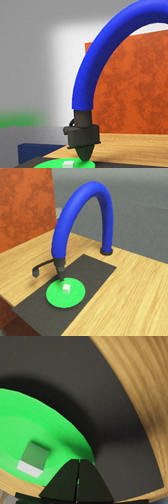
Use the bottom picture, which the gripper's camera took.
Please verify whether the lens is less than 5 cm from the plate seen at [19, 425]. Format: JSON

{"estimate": false}

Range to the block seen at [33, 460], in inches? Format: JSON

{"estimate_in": 4.6}

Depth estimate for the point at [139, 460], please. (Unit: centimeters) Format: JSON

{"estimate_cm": 15.1}

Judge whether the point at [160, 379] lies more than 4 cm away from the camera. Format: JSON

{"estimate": true}

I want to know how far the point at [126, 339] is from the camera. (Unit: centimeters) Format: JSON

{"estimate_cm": 6.8}

